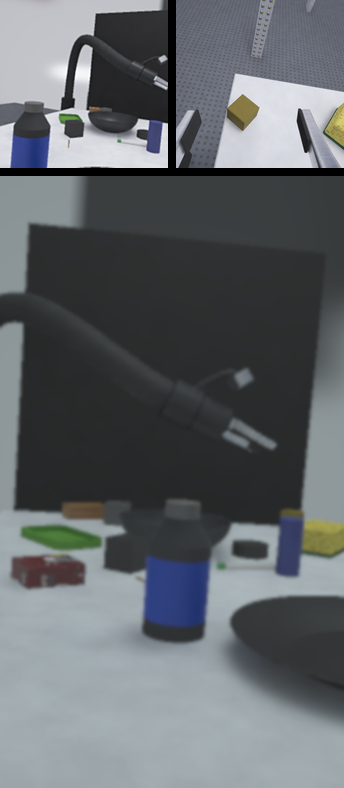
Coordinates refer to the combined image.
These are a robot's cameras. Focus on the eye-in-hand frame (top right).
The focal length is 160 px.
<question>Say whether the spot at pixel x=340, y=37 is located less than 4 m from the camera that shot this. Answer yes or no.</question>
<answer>Yes</answer>
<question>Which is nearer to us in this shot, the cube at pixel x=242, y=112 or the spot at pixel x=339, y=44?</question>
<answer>cube at pixel x=242, y=112</answer>
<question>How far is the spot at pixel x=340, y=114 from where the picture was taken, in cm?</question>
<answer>25</answer>
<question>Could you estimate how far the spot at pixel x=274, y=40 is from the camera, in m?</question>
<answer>1.80</answer>
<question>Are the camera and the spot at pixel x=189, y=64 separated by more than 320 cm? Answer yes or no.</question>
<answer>No</answer>
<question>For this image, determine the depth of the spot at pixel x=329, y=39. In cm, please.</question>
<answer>198</answer>
